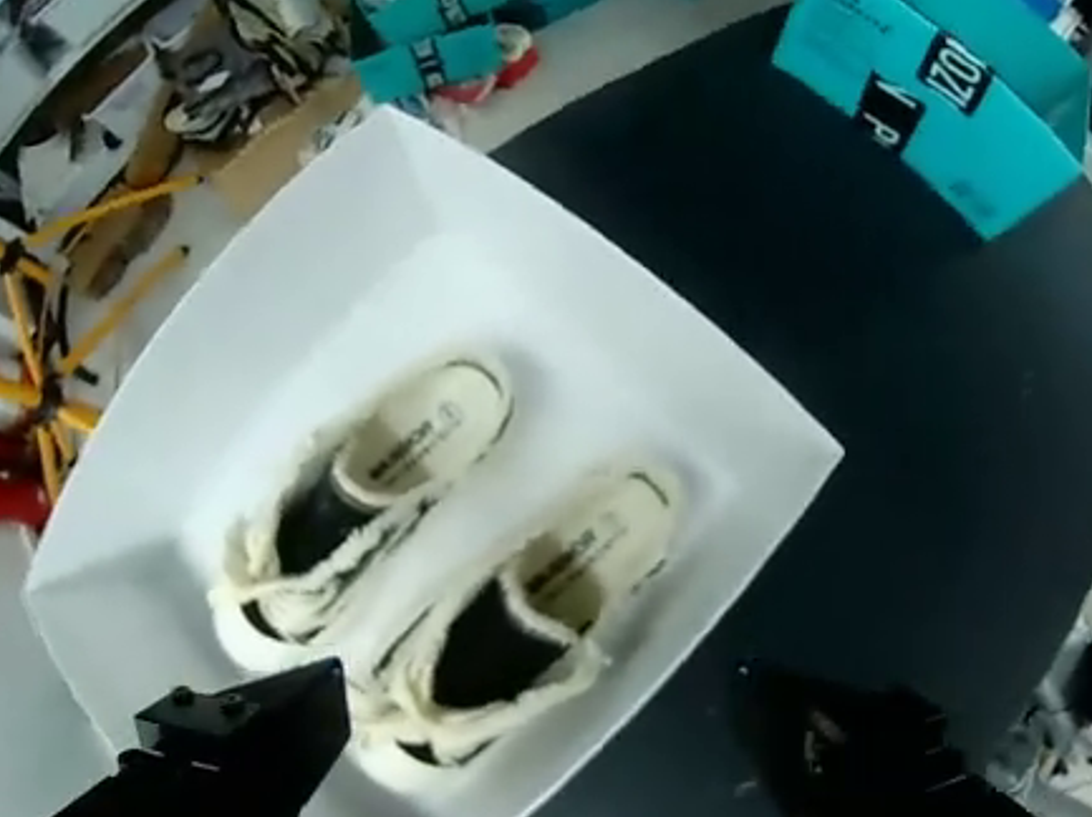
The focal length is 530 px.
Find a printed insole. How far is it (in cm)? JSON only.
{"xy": [609, 543], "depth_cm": 31.5}
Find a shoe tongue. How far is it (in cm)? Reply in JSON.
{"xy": [503, 644], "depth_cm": 26.8}
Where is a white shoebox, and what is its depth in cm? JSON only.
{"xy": [407, 248], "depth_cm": 35.4}
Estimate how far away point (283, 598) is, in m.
0.270
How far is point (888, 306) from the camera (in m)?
0.347
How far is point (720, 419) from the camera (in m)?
0.279
